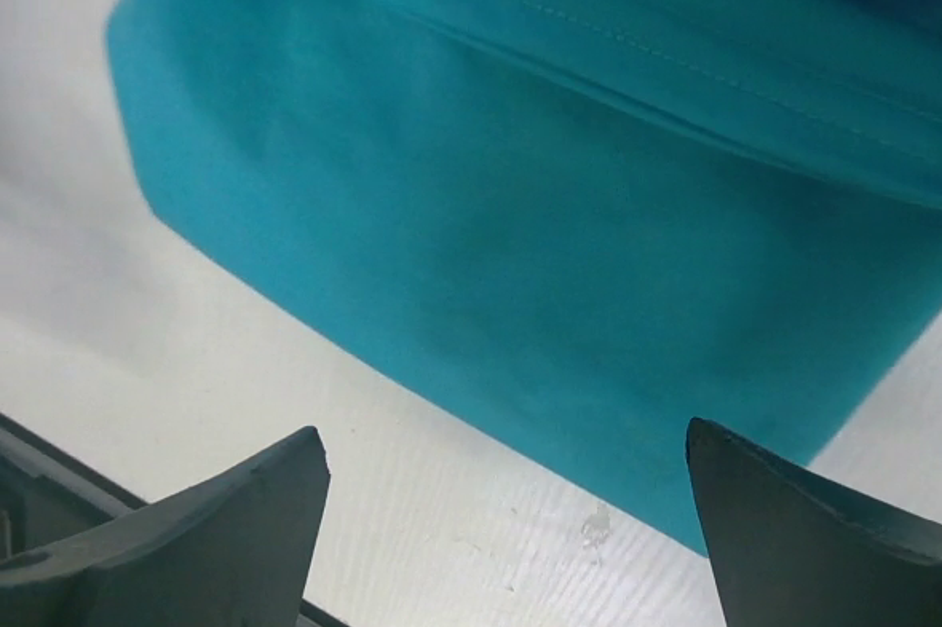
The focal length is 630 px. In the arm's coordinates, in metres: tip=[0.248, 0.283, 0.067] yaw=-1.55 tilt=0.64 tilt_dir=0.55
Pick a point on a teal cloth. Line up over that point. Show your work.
Teal cloth: pixel (558, 243)
Where the gripper would land: (561, 376)
Gap right in the image ~ -0.001 m
Gap up in the image ~ 0.040 m
Image right, in the arm's axes = (cos(yaw), sin(yaw)) = (cos(-1.55), sin(-1.55)) = (0.021, -1.000)
Image up, in the arm's axes = (-sin(yaw), cos(yaw)) = (1.000, 0.021)
Move = gap right * image right + gap up * image up = -0.001 * (0.021, -1.000) + 0.040 * (1.000, 0.021) = (0.040, 0.002) m
New position = tip + move = (0.248, 0.283) + (0.040, 0.002) = (0.288, 0.285) m
Length of the move = sqrt(0.040**2 + 0.002**2) = 0.040 m
Lined up before the move (within 0.02 m)? 0.040 >= 0.02, so no
